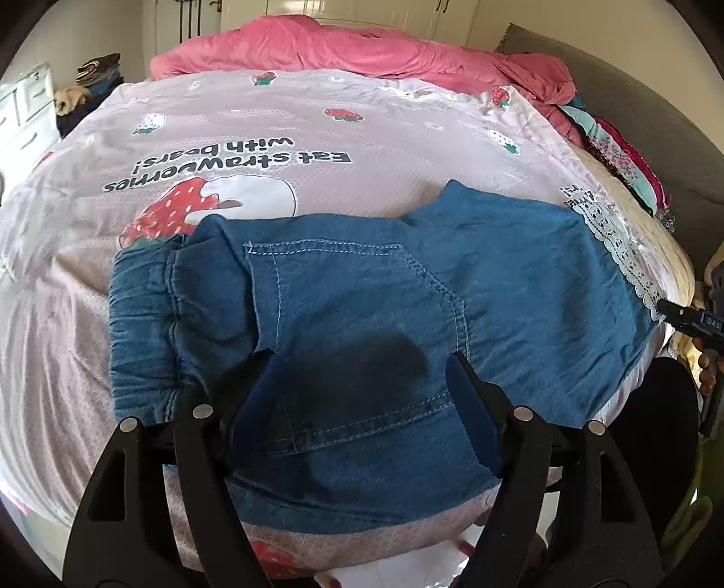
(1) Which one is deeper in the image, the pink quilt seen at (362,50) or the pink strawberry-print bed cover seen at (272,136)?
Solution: pink quilt
